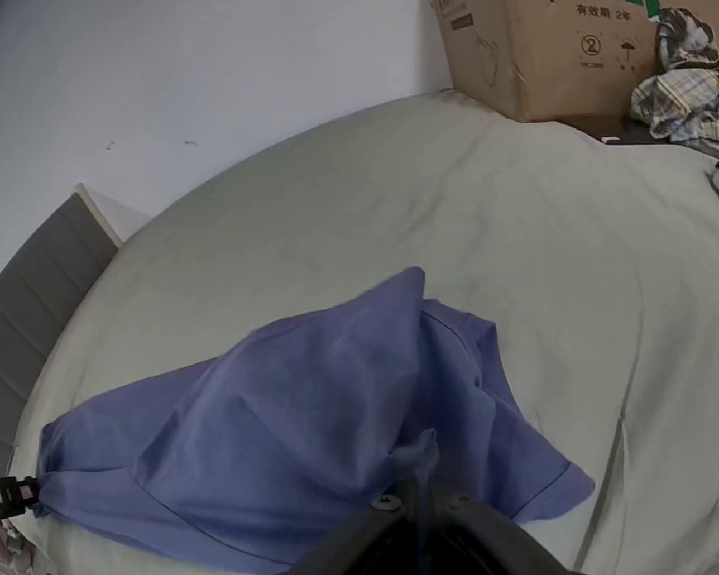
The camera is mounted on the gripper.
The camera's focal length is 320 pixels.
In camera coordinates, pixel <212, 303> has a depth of 34.3 centimetres.
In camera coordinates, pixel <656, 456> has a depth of 8.7 centimetres.
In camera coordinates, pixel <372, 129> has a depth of 68.0 centimetres.
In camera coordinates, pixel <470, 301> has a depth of 20.4 centimetres.
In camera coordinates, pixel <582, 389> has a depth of 13.0 centimetres.
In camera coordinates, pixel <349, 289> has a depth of 26.0 centimetres.
